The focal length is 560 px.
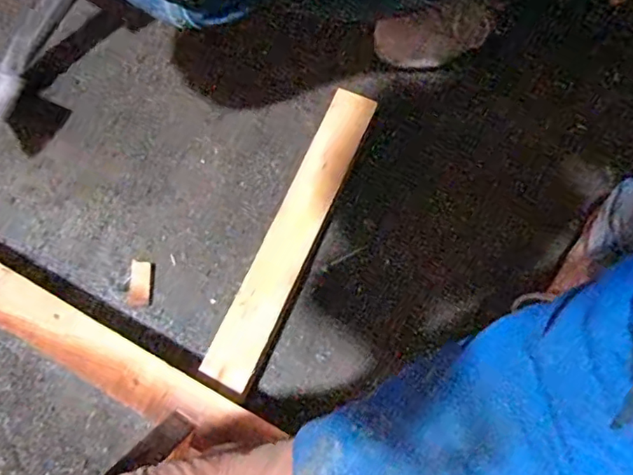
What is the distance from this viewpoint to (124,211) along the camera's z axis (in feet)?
1.870

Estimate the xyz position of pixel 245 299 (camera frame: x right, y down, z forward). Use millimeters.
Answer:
(-63, 55, 490)

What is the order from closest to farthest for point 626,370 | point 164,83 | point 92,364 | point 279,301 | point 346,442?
point 626,370, point 346,442, point 92,364, point 279,301, point 164,83

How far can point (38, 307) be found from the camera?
442 millimetres

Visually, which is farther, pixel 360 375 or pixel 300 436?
pixel 360 375

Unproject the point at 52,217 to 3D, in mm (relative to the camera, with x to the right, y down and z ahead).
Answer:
(-275, -21, 569)

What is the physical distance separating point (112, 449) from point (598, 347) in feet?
1.451

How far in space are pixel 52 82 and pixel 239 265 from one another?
0.294 meters

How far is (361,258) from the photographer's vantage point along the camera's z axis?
558mm

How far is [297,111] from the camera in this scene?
588mm

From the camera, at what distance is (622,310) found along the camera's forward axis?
204 millimetres

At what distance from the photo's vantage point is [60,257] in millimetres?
552

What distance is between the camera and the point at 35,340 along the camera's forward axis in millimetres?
433

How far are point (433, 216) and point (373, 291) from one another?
0.305 feet

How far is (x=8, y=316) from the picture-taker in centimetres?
44.5

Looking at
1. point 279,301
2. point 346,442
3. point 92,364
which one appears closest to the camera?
point 346,442

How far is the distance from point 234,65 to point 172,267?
0.754 ft

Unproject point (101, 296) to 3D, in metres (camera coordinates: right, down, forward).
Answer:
(-0.213, 0.059, 0.544)

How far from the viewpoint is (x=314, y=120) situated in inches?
23.16

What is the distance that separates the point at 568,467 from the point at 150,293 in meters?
0.433

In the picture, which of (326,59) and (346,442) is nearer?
(346,442)

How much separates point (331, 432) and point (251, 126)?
426 mm

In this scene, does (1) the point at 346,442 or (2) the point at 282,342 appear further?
(2) the point at 282,342
